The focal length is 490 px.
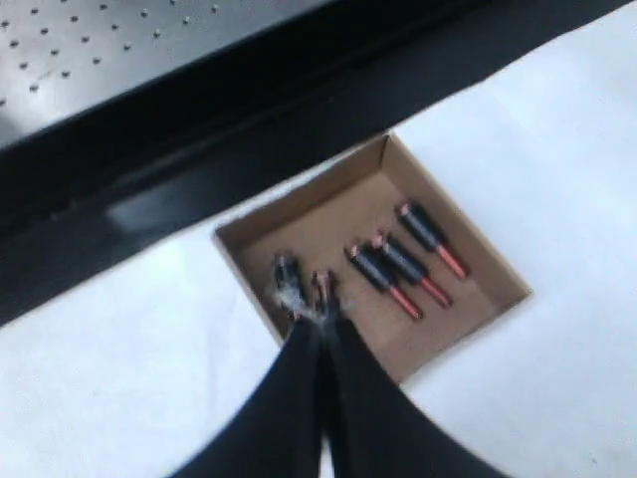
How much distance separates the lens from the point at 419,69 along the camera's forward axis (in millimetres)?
424

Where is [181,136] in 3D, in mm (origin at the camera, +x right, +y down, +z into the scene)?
(-114, -67, 409)

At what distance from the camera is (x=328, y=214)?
0.378 m

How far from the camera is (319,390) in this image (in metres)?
0.091

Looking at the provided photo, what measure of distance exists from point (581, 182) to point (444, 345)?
16.9cm

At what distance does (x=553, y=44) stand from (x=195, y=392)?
40.4 centimetres

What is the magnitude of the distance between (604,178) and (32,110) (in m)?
0.430

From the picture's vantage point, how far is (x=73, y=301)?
360mm

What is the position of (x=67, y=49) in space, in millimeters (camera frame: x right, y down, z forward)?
(-184, -123, 362)

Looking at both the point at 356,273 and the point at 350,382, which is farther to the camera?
the point at 356,273

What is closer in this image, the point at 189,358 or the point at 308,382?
the point at 308,382

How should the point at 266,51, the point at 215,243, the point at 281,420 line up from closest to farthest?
1. the point at 281,420
2. the point at 215,243
3. the point at 266,51

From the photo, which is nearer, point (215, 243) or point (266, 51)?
point (215, 243)

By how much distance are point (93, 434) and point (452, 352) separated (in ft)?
0.811

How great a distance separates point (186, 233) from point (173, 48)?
0.138 m

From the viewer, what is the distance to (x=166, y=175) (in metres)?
0.397

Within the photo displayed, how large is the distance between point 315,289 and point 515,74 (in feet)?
0.819

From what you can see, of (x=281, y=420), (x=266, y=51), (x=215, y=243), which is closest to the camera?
(x=281, y=420)

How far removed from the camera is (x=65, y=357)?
34.5 cm

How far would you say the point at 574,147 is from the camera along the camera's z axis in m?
0.395

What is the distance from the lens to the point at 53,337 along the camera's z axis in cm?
35.1

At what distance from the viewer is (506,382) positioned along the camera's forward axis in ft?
1.095

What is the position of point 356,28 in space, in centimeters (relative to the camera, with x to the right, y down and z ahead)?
(3.1, -15.7, 40.9)
